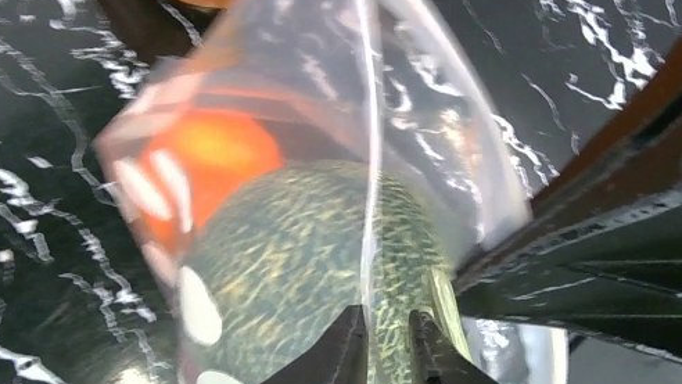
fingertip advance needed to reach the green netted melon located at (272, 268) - 4cm
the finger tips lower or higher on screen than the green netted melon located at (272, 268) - Lower
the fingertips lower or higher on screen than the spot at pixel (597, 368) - Higher
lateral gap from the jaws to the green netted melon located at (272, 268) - Left 4cm
